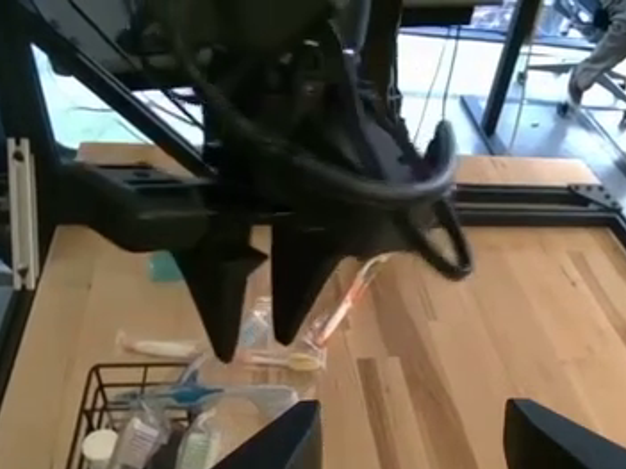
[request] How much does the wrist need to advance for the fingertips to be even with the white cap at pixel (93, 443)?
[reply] Around 220 mm to go.
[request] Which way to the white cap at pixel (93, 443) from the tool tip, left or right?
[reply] Going by the photo, left.
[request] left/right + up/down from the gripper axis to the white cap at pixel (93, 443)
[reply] Move 188 mm to the left and 147 mm down.
